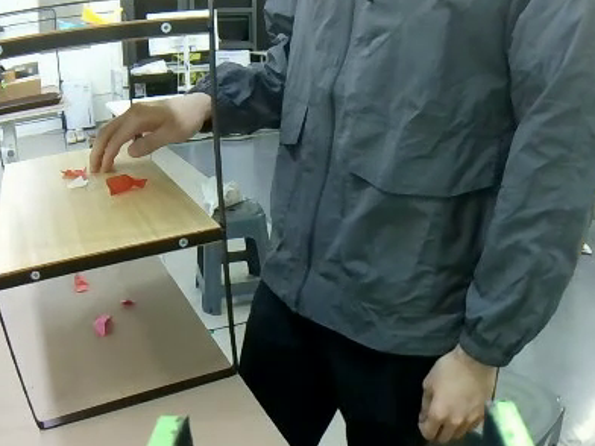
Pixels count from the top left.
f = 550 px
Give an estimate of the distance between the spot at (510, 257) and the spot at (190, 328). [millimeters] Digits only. 369
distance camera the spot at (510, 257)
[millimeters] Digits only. 448
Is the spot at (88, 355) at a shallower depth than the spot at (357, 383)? Yes.
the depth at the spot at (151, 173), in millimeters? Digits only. 643
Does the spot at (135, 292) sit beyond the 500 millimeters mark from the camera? Yes.
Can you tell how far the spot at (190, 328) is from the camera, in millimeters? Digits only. 624
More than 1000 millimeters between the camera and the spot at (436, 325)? No.
